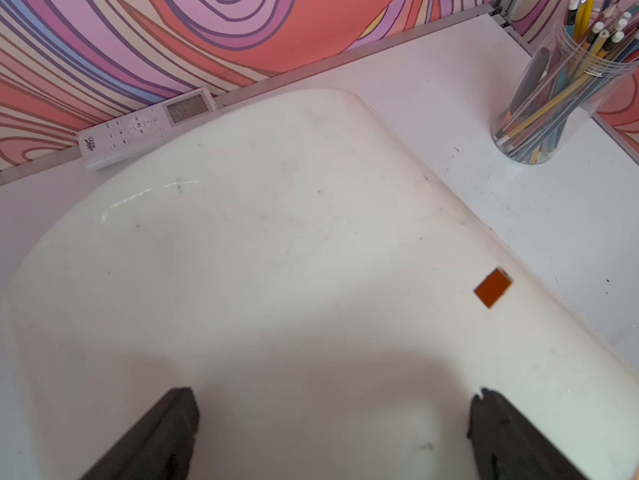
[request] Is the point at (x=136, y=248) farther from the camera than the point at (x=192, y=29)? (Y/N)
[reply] N.
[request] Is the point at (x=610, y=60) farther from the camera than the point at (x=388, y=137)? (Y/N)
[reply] Y.
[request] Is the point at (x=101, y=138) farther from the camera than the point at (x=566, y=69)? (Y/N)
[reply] Y.
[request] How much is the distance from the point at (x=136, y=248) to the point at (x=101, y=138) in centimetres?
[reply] Around 34.6 cm, point to point.
